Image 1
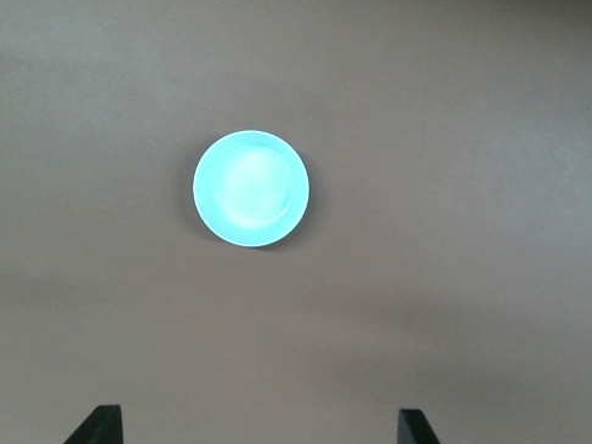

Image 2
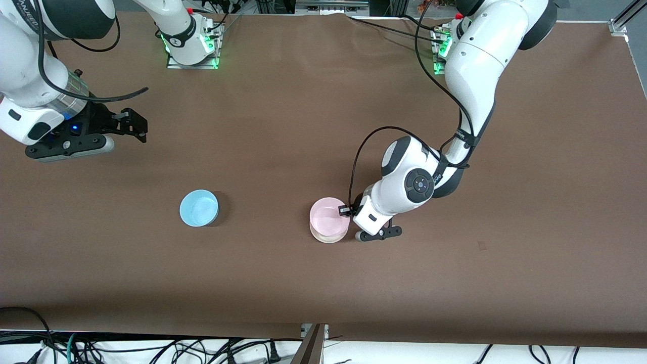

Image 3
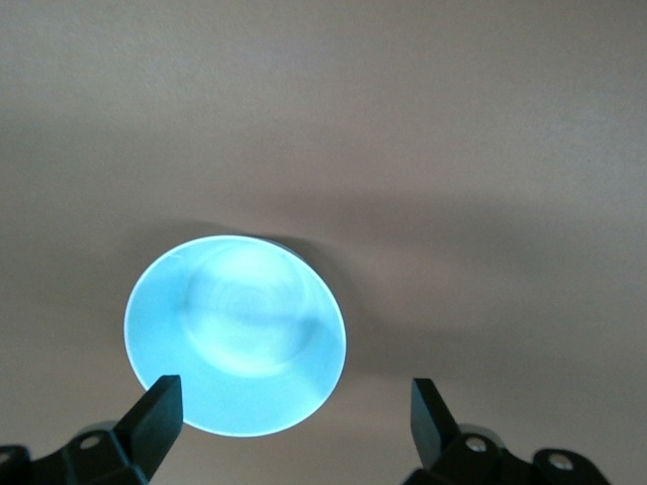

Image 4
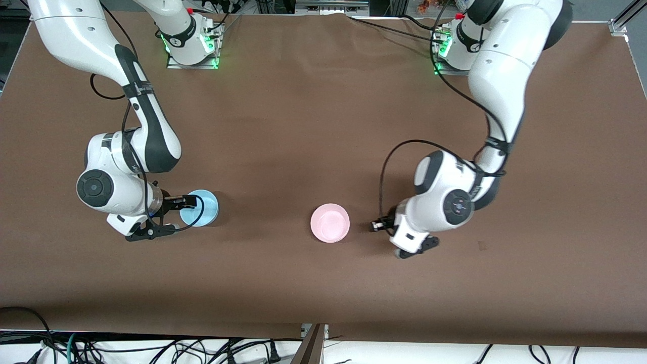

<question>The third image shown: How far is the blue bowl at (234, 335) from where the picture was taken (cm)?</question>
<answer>Around 25 centimeters</answer>
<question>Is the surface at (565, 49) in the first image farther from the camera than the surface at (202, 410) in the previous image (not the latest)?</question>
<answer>Yes</answer>
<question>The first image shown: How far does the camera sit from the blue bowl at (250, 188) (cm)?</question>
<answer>Around 53 centimeters</answer>
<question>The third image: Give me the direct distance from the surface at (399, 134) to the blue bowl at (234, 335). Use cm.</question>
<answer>Around 16 centimeters</answer>
